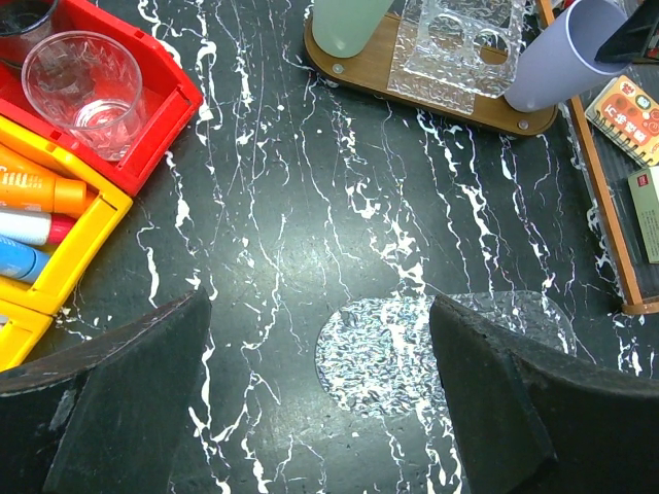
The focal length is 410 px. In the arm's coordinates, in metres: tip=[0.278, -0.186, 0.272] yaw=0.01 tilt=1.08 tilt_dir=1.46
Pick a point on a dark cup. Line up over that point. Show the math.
Dark cup: pixel (39, 25)
Spot straight below the gripper: (267, 320)
Error right in the picture: about -0.181 m
Error up in the picture: about 0.210 m
Picture right, in the arm's axes = (cos(yaw), sin(yaw)) = (cos(0.01), sin(0.01)) = (1.000, 0.010)
Picture up, in the arm's axes = (-sin(yaw), cos(yaw)) = (-0.010, 1.000)
Move = error right * picture right + error up * picture up = -0.181 * (1.000, 0.010) + 0.210 * (-0.010, 1.000) = (-0.183, 0.208) m
Target = tip + move = (0.278, -0.186) + (-0.183, 0.208) = (0.095, 0.022) m
Length of the move = sqrt((-0.183)^2 + 0.208^2) = 0.277 m
Lined up before the move (within 0.02 m)? 0.277 >= 0.02, so no
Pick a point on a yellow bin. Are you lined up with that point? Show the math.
Yellow bin: pixel (44, 297)
Spot straight below the gripper: (267, 320)
Error right in the picture: about -0.184 m
Error up in the picture: about 0.015 m
Picture right, in the arm's axes = (cos(yaw), sin(yaw)) = (cos(0.01), sin(0.01)) = (1.000, 0.010)
Picture up, in the arm's axes = (-sin(yaw), cos(yaw)) = (-0.010, 1.000)
Move = error right * picture right + error up * picture up = -0.184 * (1.000, 0.010) + 0.015 * (-0.010, 1.000) = (-0.184, 0.013) m
Target = tip + move = (0.278, -0.186) + (-0.184, 0.013) = (0.094, -0.173) m
Length of the move = sqrt((-0.184)^2 + 0.013^2) = 0.184 m
Lined up (within 0.02 m)? 0.184 >= 0.02, so no
